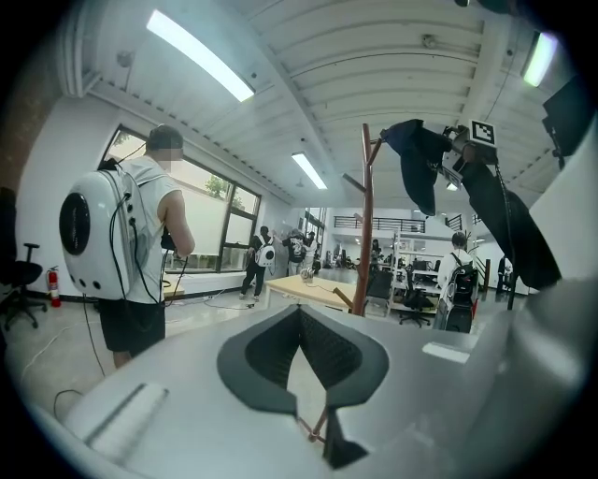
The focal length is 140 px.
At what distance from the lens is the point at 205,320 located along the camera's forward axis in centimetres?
173.0

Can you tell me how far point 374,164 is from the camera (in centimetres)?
221.6

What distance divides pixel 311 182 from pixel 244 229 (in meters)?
2.106

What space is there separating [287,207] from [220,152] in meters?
2.717

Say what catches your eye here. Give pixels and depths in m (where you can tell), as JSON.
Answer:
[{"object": "cap", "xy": [416, 164]}, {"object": "pole", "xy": [364, 215], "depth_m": 0.427}]

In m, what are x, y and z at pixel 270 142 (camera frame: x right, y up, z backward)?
(-0.466, 1.607, -2.073)

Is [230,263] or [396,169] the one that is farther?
[230,263]

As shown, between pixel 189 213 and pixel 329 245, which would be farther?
pixel 329 245

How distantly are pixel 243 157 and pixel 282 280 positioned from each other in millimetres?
2515

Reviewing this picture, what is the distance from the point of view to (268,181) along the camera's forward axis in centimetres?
352.9

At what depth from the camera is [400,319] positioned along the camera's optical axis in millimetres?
2275

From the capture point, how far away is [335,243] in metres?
6.157

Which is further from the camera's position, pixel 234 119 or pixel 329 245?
pixel 329 245

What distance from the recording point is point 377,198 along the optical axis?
3535 mm

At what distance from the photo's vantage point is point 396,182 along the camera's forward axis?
2.607 meters

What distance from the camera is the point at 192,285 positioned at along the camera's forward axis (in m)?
2.255

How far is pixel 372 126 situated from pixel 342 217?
14.435ft

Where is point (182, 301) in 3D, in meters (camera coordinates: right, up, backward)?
(-2.104, -1.155, -2.008)
